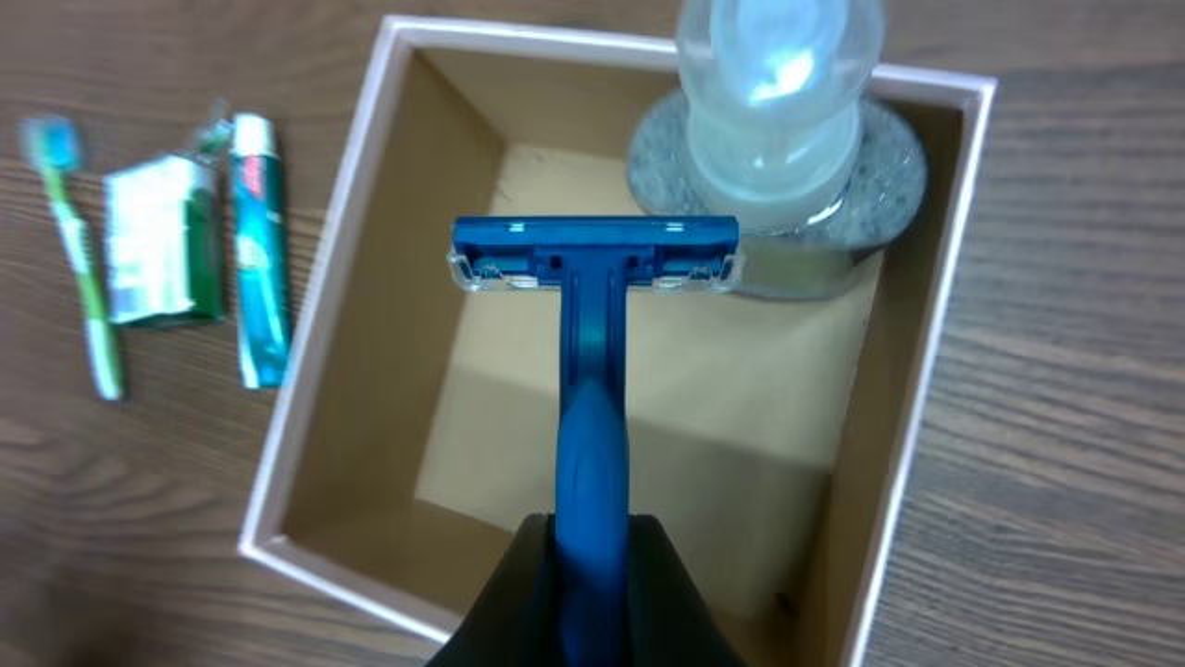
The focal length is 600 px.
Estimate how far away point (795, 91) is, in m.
0.109
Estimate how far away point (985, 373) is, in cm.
23.7
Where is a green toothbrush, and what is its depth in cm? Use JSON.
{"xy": [47, 132], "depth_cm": 37.2}
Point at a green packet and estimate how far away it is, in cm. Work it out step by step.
Position in the image: (162, 193)
Edge pixels: (160, 158), (166, 325)
Apparent size = sqrt((166 - 160)^2 + (325 - 158)^2) = 167 px
Physical size ≈ 9.0 cm
Depth = focal length * physical size / apparent size = 600 * 9.0 / 167 = 32.3 cm
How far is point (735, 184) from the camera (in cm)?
14.8
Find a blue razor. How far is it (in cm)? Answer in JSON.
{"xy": [589, 258], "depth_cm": 9.9}
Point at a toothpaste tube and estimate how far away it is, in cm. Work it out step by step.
Position in the image: (256, 178)
Edge pixels: (254, 115), (266, 385)
Apparent size = sqrt((266 - 254)^2 + (385 - 115)^2) = 270 px
Physical size ≈ 14.5 cm
Depth = focal length * physical size / apparent size = 600 * 14.5 / 270 = 32.2 cm
